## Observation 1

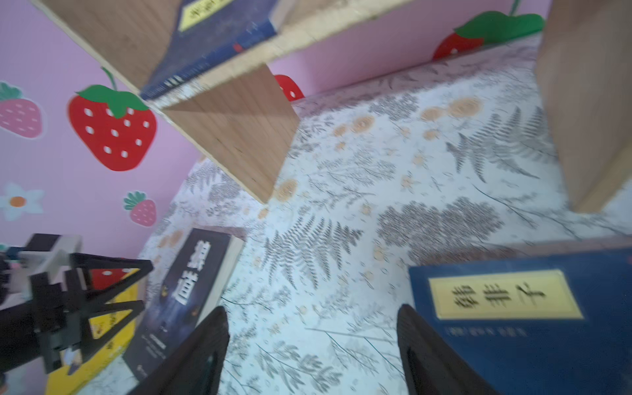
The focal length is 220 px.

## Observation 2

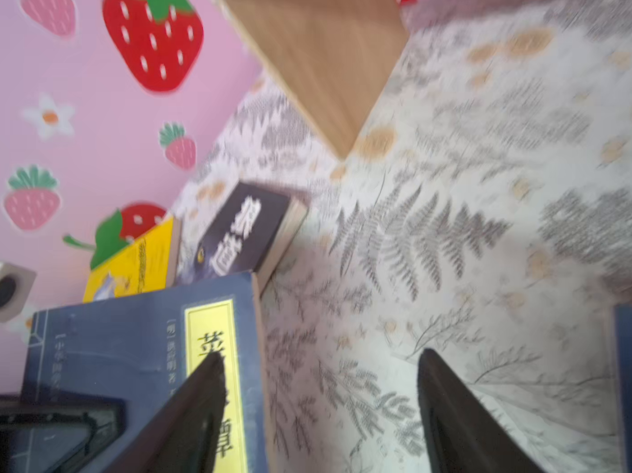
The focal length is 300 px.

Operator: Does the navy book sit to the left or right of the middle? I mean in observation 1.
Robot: right
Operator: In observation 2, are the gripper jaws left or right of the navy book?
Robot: right
